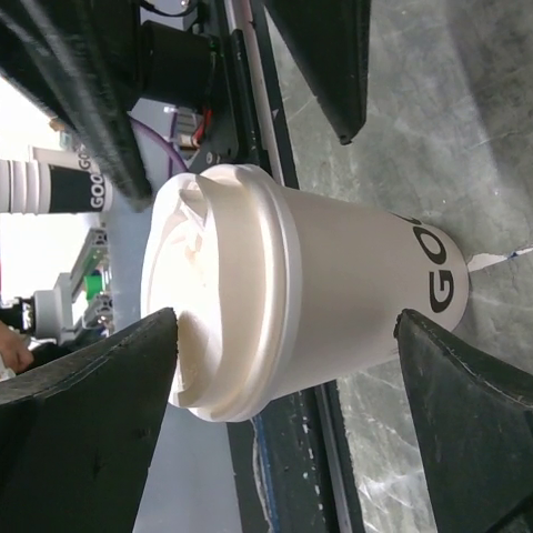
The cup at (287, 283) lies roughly 3.2 cm from the fingertips.
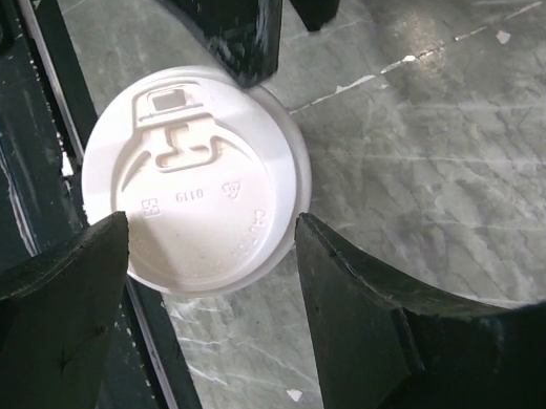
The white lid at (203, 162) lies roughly 2.2 cm from the fingertips.
